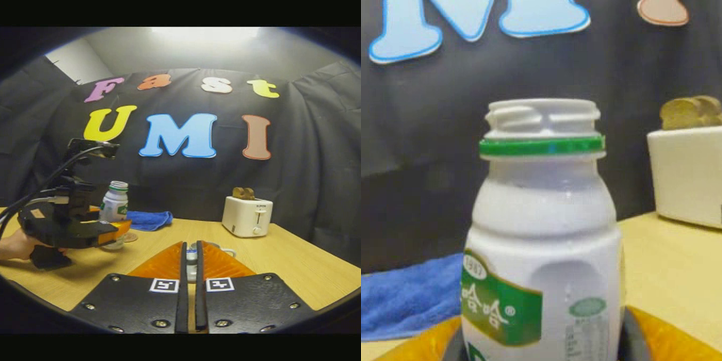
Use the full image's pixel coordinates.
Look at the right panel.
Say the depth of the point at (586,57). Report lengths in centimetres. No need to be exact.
56 centimetres.

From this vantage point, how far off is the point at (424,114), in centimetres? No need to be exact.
50 centimetres.

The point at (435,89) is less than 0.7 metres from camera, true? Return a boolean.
True

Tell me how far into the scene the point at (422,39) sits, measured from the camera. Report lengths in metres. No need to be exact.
0.48 metres.

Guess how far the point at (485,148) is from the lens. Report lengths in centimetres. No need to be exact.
10 centimetres.

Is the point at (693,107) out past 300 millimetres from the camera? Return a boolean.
True

